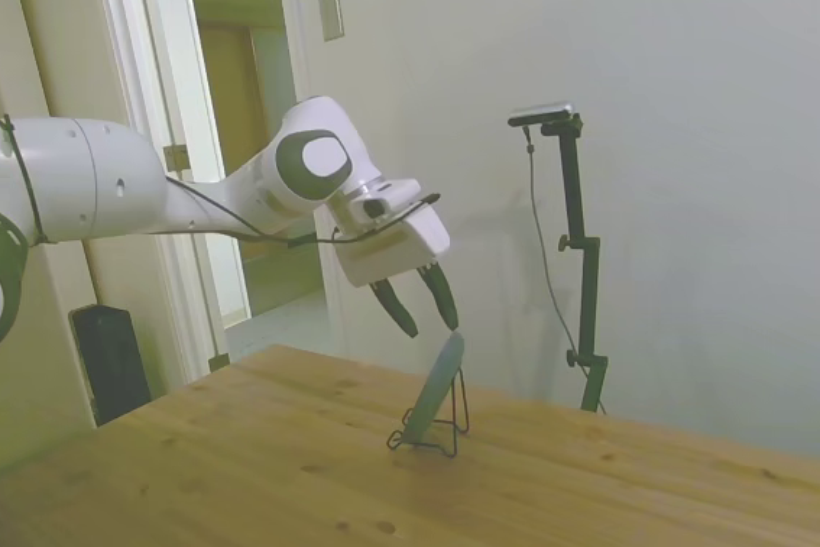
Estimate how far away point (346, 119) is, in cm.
73.3
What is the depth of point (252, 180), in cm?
68.0
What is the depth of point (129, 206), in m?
0.507
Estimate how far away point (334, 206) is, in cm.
74.0
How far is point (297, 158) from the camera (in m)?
0.645
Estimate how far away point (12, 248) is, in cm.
41.8
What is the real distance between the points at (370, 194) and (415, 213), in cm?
6.7
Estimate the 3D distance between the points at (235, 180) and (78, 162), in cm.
25.7
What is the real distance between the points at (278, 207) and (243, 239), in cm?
9.5
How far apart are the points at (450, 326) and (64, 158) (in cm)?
48.6
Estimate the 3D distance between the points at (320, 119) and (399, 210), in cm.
15.2
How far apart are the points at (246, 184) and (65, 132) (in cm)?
24.0
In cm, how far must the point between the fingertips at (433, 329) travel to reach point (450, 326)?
4.9
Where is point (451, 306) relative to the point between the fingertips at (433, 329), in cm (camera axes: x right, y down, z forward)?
1.9, -3.4, -4.3
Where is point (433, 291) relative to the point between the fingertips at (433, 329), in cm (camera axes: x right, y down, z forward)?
-0.7, -5.4, -5.5
